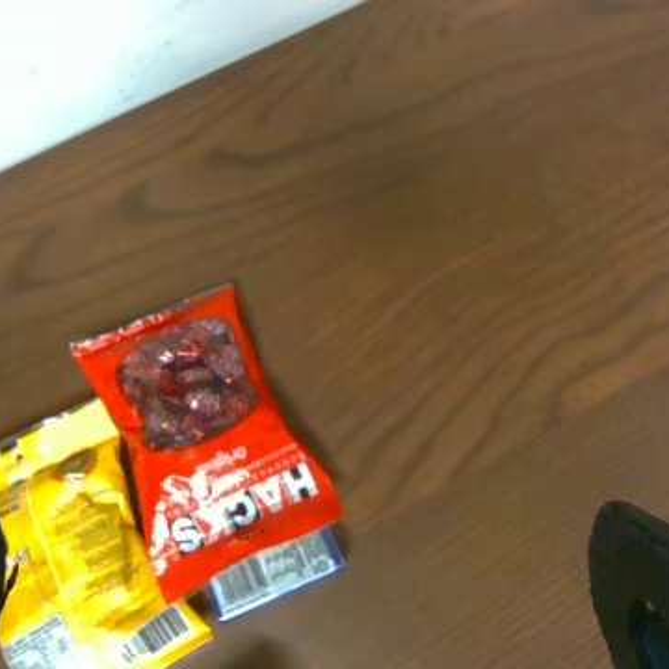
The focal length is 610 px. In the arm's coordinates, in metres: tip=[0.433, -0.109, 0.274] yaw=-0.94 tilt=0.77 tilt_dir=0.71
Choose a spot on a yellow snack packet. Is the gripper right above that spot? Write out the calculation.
Yellow snack packet: pixel (90, 616)
Going straight down, the gripper lands at: (327, 549)
Gap right in the image ≈ -0.130 m
Gap up in the image ≈ -0.035 m
Image right, in the arm's axes = (cos(yaw), sin(yaw)) = (cos(-0.94), sin(-0.94)) = (0.590, -0.808)
Image up, in the arm's axes = (-sin(yaw), cos(yaw)) = (0.808, 0.590)
Move = gap right × image right + gap up × image up = -0.130 × (0.590, -0.808) + (-0.035) × (0.808, 0.590) = (-0.105, 0.084) m
Target = tip + move = (0.433, -0.109) + (-0.105, 0.084) = (0.328, -0.025) m
Distance to move = √((-0.105)² + 0.084²) = 0.134 m
Lined up (within 0.02 m)? 0.134 ≥ 0.02, so no
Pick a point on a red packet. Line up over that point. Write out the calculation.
Red packet: pixel (233, 485)
Going straight down, the gripper lands at: (327, 549)
Gap right in the image ≈ -0.053 m
Gap up in the image ≈ 0.034 m
Image right, in the arm's axes = (cos(yaw), sin(yaw)) = (cos(-0.94), sin(-0.94)) = (0.590, -0.808)
Image up, in the arm's axes = (-sin(yaw), cos(yaw)) = (0.808, 0.590)
Move = gap right × image right + gap up × image up = -0.053 × (0.590, -0.808) + 0.034 × (0.808, 0.590) = (-0.004, 0.063) m
Target = tip + move = (0.433, -0.109) + (-0.004, 0.063) = (0.429, -0.046) m
Distance to move = √((-0.004)² + 0.063²) = 0.063 m
Lined up already (within 0.02 m)? 0.063 ≥ 0.02, so no
